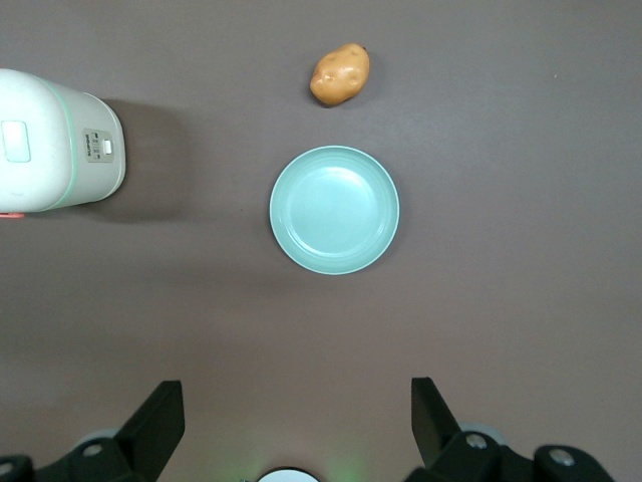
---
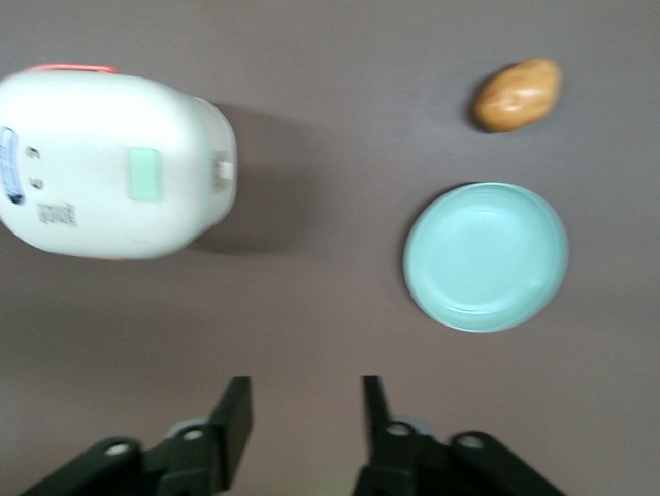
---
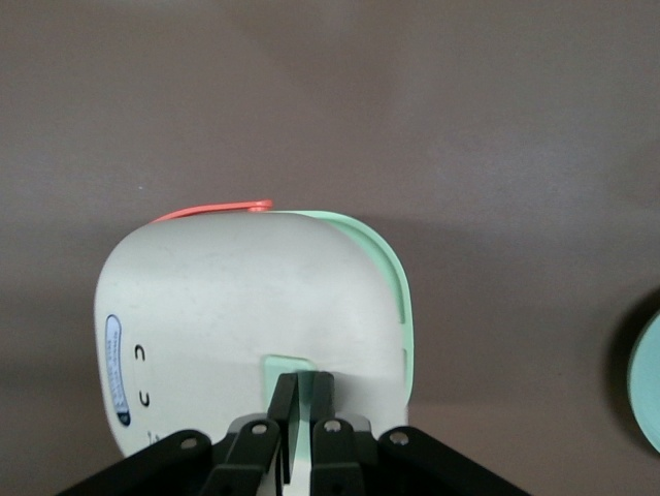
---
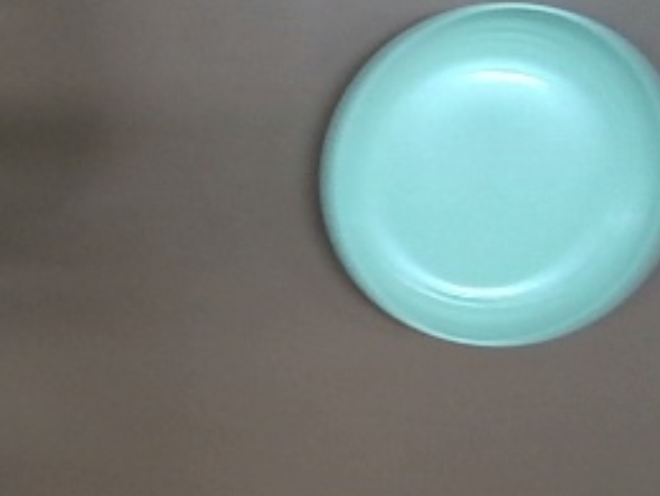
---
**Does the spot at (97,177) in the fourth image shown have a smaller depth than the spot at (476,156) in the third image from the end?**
No.

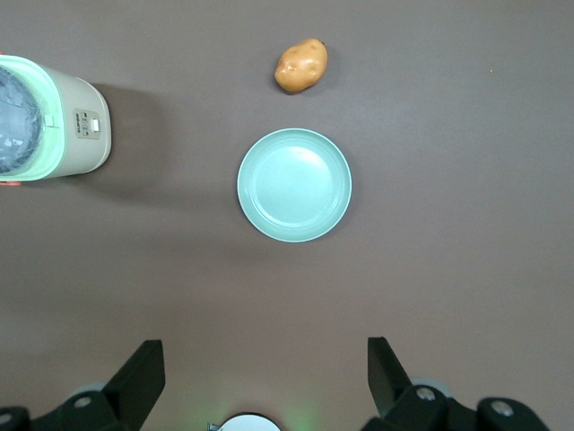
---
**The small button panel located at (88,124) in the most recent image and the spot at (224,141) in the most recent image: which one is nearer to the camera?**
small button panel located at (88,124) in the most recent image

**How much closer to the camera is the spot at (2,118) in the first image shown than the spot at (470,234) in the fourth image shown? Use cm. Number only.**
17.1

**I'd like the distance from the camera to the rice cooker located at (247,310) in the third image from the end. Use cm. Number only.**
16.6

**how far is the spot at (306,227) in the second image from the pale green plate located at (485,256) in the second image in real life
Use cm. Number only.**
23.8

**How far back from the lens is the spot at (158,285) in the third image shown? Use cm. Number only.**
17.9

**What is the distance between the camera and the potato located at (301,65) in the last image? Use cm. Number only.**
53.4

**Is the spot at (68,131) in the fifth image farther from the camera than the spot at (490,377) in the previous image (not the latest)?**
No.

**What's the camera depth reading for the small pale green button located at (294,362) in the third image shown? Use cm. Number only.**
16.1

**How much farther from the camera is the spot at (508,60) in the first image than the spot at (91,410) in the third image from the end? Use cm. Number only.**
13.8

